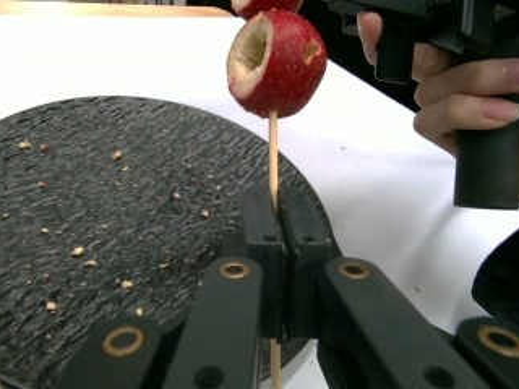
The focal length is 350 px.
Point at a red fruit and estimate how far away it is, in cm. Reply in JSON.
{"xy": [278, 54], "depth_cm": 9.2}
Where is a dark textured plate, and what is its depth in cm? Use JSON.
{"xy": [20, 201], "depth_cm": 17.7}
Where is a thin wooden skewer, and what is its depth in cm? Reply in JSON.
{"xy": [273, 190], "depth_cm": 11.3}
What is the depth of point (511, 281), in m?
0.187
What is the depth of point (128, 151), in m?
0.232
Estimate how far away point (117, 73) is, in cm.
32.1
